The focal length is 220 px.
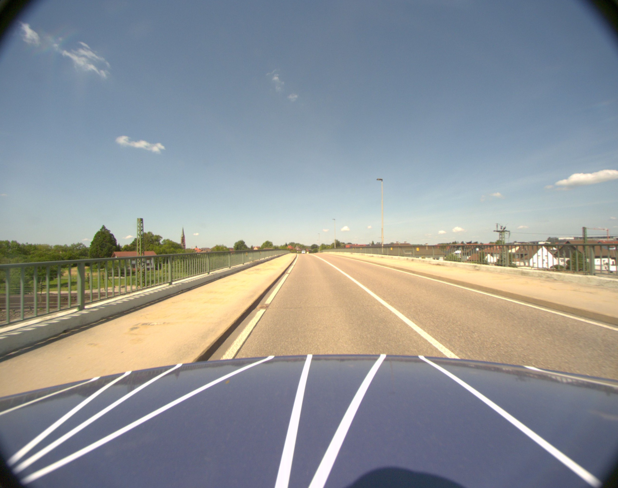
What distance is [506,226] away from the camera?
27759mm

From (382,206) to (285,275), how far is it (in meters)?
15.3

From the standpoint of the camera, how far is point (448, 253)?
471 inches

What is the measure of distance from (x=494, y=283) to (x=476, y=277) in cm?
136

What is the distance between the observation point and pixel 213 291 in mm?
7324

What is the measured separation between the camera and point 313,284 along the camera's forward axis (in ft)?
30.2

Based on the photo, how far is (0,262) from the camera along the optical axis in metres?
51.8

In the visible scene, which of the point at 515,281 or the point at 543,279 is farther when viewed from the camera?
the point at 515,281

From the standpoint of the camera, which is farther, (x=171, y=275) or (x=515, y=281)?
(x=515, y=281)

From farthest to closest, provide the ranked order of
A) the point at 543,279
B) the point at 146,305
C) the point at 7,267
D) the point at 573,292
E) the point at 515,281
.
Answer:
the point at 7,267, the point at 515,281, the point at 543,279, the point at 573,292, the point at 146,305

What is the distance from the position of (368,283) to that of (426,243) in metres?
76.4

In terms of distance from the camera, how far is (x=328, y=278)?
10728 millimetres

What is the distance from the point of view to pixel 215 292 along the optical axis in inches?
283

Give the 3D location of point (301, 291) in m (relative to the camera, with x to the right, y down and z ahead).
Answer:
(-0.30, 1.64, 7.93)

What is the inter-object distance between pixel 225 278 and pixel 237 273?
1.94 m

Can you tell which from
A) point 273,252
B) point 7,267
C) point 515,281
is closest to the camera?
point 515,281

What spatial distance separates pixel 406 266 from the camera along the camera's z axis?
44.8 ft

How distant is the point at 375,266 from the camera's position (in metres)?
15.5

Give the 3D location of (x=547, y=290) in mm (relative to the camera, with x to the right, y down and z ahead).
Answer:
(6643, 1245, 6085)

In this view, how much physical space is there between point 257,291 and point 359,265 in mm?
10726

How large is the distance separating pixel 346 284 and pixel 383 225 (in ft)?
53.0

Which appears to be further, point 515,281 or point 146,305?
point 515,281

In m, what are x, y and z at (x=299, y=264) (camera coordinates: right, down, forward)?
(-0.93, 1.62, 19.22)
